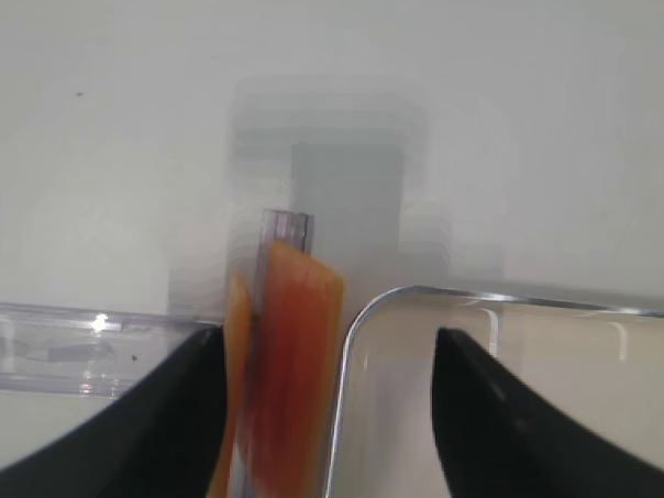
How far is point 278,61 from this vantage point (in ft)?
0.754

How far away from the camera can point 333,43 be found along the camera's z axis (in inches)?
9.17

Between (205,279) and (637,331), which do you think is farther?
(637,331)

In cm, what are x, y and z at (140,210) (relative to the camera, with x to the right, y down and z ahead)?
(-8.1, -1.6, 22.6)

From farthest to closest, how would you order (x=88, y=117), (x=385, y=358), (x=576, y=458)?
1. (x=385, y=358)
2. (x=88, y=117)
3. (x=576, y=458)

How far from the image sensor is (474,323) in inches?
10.06

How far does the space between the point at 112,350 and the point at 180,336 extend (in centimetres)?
2.8

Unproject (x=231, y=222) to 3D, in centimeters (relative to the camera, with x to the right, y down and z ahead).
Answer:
(-4.4, -1.1, 23.2)

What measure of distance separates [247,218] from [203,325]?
0.165ft

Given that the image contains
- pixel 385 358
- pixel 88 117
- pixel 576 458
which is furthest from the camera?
pixel 385 358

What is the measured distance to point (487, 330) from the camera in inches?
10.12

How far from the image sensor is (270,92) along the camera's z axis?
0.230 meters

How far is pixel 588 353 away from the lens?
266 mm

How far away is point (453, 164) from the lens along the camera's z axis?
0.805 ft

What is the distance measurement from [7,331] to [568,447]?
0.220m

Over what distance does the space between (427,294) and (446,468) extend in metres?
0.132

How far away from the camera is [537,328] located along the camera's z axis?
0.261 metres

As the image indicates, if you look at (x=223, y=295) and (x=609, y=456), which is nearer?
(x=609, y=456)

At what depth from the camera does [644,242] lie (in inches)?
10.35

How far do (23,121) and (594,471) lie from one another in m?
0.228

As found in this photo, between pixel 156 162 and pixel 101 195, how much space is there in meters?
0.026

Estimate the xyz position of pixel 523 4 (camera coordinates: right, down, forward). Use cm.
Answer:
(8.7, -11.1, 24.3)

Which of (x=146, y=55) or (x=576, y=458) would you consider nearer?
(x=576, y=458)
